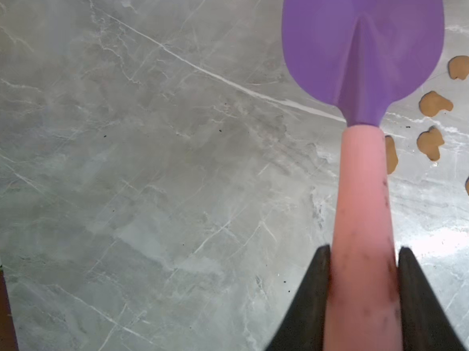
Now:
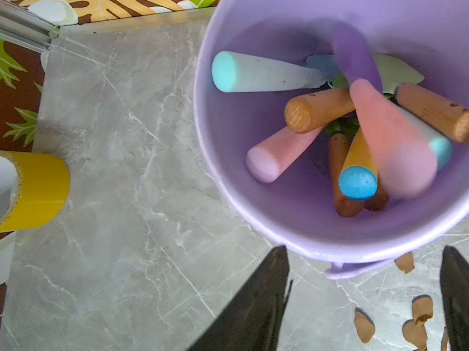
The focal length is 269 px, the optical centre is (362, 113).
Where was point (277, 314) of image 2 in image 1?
on the gripper
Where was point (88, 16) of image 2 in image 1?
out of view
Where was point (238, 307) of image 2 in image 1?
on the gripper
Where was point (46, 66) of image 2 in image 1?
out of view
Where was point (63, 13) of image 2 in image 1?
out of view
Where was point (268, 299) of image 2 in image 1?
on the gripper
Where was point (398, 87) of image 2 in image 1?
out of view
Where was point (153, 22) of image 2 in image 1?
out of view
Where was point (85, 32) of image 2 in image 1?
out of view
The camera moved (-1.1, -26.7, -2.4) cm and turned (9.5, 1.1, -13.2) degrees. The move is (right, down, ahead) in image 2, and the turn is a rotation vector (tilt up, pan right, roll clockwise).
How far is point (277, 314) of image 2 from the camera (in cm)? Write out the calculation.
Same point in image 1: it moves with the camera, so can't triangulate
Depth by eye ≈ 8.5 cm
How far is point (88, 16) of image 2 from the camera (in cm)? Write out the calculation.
Same point in image 1: out of view, so can't triangulate
Depth by eye ≈ 41.9 cm
